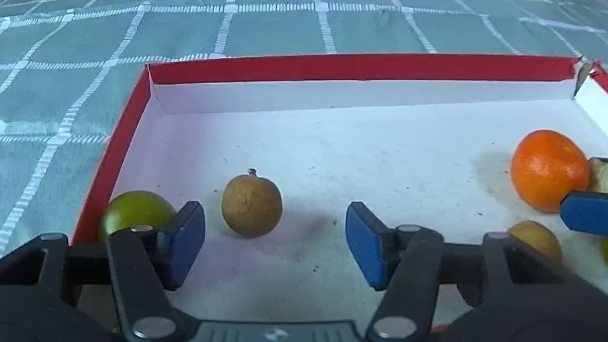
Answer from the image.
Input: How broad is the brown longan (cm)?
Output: Approx. 2.6 cm
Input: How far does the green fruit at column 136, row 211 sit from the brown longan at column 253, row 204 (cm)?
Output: Approx. 4.6 cm
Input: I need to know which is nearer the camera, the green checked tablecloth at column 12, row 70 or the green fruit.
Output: The green fruit
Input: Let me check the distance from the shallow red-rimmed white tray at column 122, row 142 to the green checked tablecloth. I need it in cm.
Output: Approx. 20.7 cm
